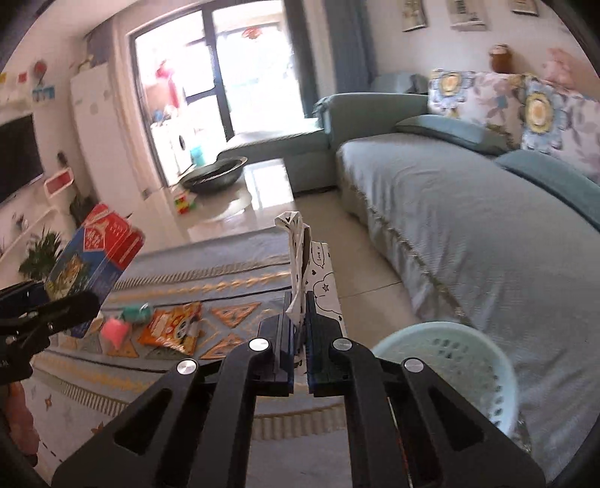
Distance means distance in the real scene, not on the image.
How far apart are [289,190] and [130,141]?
2348 millimetres

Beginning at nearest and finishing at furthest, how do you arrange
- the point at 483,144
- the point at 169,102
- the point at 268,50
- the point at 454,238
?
the point at 454,238
the point at 483,144
the point at 268,50
the point at 169,102

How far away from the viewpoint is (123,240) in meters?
0.114

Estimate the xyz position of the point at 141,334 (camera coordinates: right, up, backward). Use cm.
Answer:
(-25.3, -14.5, -28.6)

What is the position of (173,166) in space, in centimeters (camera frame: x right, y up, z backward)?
(-178.6, 109.5, -277.7)

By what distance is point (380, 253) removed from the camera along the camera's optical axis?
0.903 m

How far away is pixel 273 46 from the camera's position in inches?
76.40

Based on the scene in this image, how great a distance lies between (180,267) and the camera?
0.431 m

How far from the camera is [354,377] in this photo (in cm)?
6.1

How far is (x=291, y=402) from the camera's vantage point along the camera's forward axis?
7.96 inches

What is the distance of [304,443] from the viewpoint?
0.162 m

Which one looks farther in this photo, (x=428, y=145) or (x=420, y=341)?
(x=428, y=145)

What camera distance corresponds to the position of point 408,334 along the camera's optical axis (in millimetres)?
306

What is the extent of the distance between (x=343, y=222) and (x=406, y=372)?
1.174 metres

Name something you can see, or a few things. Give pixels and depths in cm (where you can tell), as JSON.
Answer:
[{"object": "pale basket", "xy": [461, 359], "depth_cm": 28.9}, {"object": "patterned paper scrap", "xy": [299, 255]}]

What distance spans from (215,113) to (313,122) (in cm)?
244.5

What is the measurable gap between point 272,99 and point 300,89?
0.390 metres

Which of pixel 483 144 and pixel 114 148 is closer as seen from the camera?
pixel 483 144
